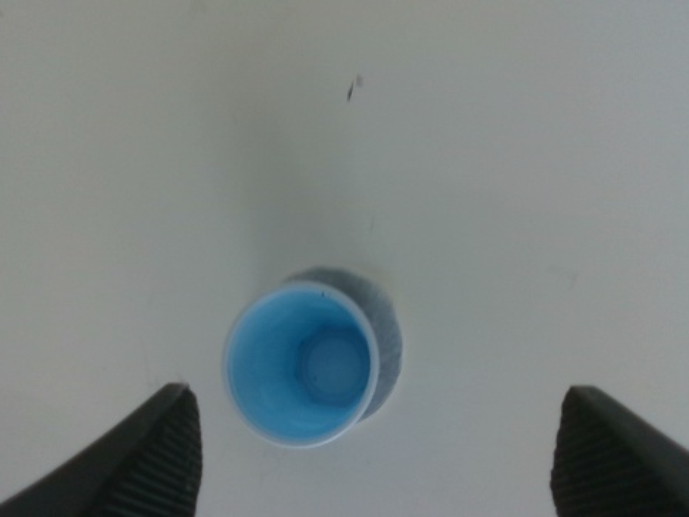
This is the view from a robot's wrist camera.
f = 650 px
### How far away from the viewer does the surface at (6, 463) sit?
0.381 m.

### Please tell me the depth of the surface at (511, 33) as seen from the camera.
0.366 m.

### Quick one: how much further out is the surface at (75, 404) than the surface at (620, 434)?
0.283 m.

### Need to know the nearer one: the surface at (629, 270) or the surface at (20, 119).
The surface at (629, 270).

### What distance is the surface at (114, 219) from the camera at?
0.395 m.

